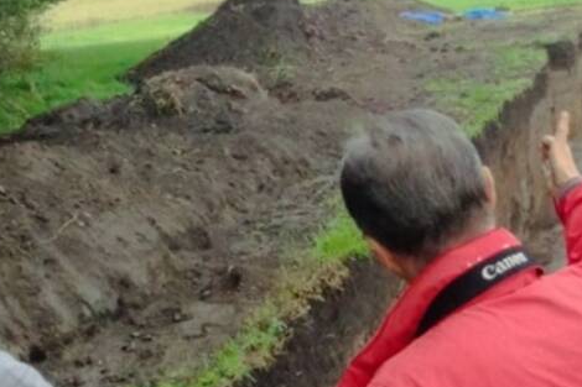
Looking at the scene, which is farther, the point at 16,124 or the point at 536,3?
the point at 536,3

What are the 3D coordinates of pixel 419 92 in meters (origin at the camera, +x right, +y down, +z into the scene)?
(1.43, -1.13, 13.16)

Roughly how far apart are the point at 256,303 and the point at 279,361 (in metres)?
0.73

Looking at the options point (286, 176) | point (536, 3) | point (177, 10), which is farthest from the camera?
point (177, 10)

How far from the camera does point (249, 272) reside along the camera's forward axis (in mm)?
7002

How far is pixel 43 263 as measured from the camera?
253 inches

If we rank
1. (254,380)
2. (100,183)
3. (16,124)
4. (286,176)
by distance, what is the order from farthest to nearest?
1. (16,124)
2. (286,176)
3. (100,183)
4. (254,380)

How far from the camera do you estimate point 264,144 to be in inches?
376

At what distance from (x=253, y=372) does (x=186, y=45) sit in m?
12.6

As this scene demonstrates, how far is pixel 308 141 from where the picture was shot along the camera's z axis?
10141mm

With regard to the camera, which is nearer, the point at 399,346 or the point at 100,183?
the point at 399,346

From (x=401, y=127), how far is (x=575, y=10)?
853 inches

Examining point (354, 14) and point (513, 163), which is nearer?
point (513, 163)

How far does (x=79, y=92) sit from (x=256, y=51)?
9.20 ft

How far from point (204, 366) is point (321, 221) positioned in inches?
96.6

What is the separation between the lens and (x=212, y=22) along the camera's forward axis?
59.6 ft

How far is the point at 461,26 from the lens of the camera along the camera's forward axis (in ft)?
66.4

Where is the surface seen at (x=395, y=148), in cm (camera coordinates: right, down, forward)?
(20, -8, 220)

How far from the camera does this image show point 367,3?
2239 cm

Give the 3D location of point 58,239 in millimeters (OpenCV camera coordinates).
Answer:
(-1308, 260, 6697)

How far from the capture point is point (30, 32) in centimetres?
1663

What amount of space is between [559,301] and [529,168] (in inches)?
430

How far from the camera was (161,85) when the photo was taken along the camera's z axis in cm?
1075
